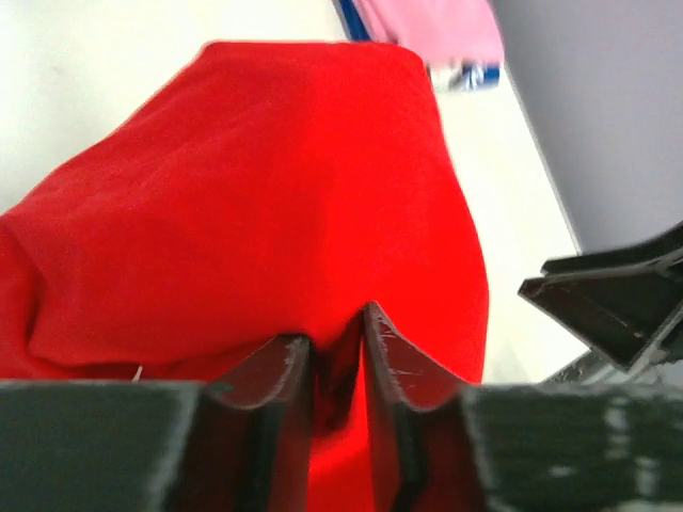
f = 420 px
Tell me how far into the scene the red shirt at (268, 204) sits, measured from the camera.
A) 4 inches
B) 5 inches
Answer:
B
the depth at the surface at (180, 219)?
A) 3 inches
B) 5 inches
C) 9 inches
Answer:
B
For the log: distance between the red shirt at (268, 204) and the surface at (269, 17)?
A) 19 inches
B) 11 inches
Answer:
A
